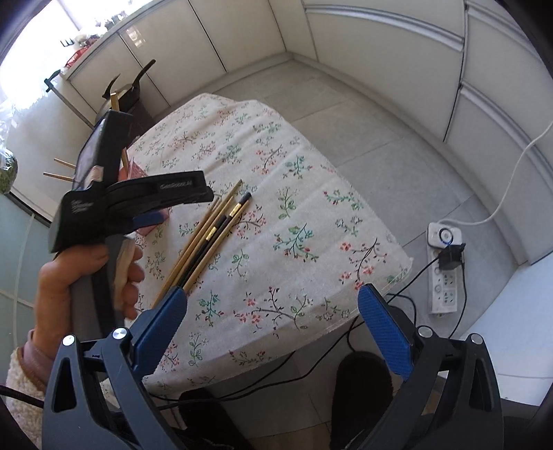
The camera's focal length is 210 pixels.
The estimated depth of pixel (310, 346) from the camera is 42 centimetres.
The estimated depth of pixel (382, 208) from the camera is 50 centimetres.
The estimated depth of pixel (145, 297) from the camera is 27 centimetres.
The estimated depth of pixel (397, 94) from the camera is 50 centimetres.
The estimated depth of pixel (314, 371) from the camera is 39 centimetres.
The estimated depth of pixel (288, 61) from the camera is 108 centimetres.
